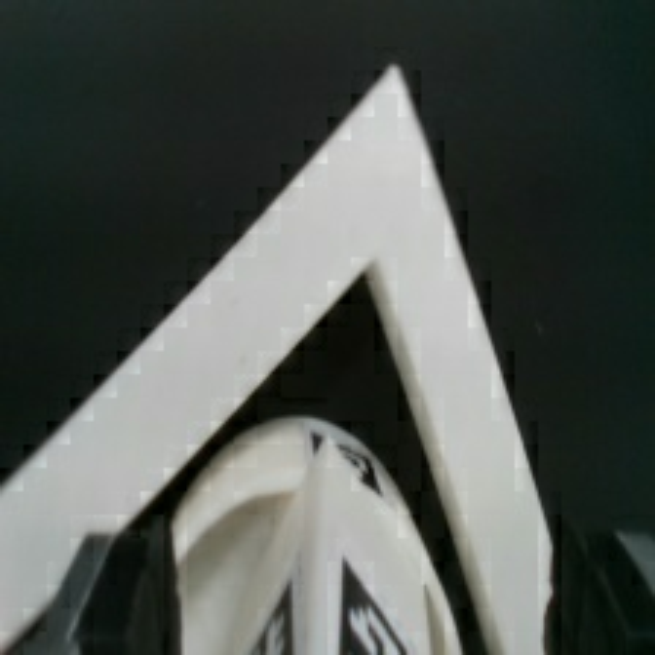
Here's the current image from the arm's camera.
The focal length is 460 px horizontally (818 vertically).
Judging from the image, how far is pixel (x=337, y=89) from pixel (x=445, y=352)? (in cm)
5.9
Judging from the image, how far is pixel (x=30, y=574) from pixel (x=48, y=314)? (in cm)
4.6
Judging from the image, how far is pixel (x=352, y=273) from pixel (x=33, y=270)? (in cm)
9.6
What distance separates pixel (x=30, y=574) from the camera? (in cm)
11.3
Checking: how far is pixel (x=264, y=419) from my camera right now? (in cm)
14.8
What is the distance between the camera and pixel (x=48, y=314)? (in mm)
139
